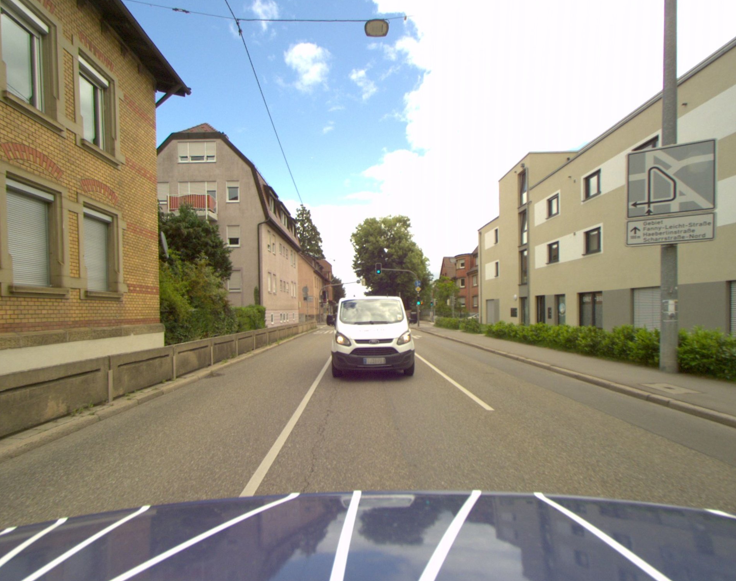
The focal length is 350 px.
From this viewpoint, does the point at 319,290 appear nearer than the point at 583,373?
No

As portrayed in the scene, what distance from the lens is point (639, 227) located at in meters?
8.13

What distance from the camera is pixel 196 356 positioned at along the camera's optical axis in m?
9.13

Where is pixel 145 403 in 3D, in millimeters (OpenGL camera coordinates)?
(-4190, -2133, -6378)

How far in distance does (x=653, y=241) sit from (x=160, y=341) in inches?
509

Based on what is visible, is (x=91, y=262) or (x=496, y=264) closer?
(x=91, y=262)

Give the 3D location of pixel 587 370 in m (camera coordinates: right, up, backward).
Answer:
(5.82, -2.16, -9.44)

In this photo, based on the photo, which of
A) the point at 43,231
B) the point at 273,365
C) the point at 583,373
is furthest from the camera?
the point at 273,365

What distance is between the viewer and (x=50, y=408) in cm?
472

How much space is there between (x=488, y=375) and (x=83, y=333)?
9.81 meters

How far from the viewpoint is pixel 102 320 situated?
813cm

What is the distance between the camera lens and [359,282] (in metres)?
50.8

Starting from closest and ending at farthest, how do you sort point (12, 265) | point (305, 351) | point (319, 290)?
1. point (12, 265)
2. point (305, 351)
3. point (319, 290)

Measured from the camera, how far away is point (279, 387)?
7.90m

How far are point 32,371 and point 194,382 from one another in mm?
3000

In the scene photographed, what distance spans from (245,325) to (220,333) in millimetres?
2324

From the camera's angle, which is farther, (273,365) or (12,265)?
(273,365)

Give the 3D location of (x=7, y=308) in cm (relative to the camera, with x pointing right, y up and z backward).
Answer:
(-623, -32, -589)

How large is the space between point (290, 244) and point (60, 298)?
80.5ft

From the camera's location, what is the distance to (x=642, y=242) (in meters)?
8.07

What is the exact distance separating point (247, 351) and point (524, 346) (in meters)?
11.6

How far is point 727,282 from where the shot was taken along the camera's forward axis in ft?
38.9

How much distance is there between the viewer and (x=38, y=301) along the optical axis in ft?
20.9
